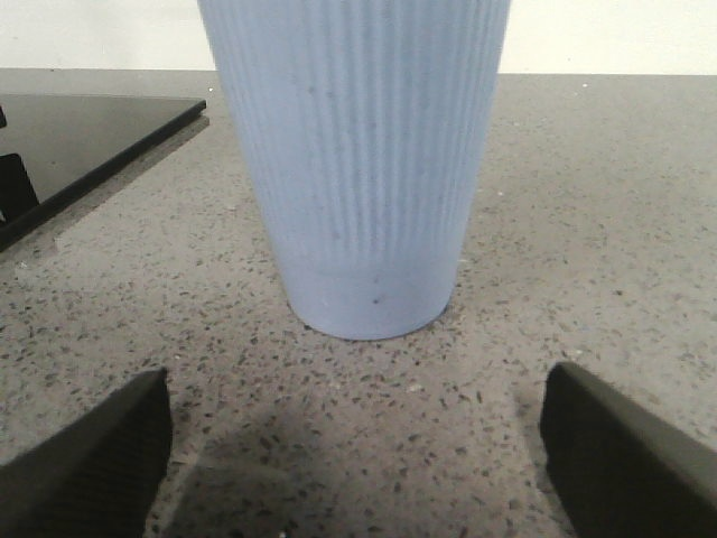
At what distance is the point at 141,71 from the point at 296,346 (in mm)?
401

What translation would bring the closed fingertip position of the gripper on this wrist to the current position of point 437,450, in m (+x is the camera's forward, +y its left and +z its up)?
(0.016, -0.017, -0.015)

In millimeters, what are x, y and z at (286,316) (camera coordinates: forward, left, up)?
(180, 25, -19)

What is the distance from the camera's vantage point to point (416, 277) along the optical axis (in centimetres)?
15.2

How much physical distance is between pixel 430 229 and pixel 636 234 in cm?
11.4

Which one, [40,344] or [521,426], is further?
[40,344]

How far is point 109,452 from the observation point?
0.285 ft

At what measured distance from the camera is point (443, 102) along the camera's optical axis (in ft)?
0.391

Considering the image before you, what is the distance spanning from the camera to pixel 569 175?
0.264 meters

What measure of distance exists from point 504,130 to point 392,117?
0.222m

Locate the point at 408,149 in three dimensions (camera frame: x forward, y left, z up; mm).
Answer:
(123, -10, 24)

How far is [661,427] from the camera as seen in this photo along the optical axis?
3.41 inches

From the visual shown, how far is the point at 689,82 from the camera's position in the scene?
0.378m

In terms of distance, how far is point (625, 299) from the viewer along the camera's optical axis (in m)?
0.180

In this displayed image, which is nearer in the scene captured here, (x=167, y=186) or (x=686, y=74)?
(x=167, y=186)

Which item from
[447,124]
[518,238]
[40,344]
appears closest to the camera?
[447,124]

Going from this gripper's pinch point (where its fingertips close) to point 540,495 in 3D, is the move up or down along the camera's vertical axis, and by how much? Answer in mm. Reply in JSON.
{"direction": "down", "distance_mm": 21}

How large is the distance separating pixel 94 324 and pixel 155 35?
364mm

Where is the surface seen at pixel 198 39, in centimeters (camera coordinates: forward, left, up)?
(45.8, 13.6, 18.0)

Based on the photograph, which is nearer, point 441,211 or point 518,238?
point 441,211

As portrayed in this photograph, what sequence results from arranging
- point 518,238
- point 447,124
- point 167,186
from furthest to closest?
1. point 167,186
2. point 518,238
3. point 447,124

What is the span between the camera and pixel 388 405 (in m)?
0.146

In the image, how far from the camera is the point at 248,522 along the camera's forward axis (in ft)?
0.392

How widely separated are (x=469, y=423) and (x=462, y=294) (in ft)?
0.183

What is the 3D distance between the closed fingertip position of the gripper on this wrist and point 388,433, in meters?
0.025

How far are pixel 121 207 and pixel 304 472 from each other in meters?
0.176

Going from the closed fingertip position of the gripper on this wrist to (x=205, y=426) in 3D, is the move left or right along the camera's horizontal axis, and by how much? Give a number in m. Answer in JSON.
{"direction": "left", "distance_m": 0.041}
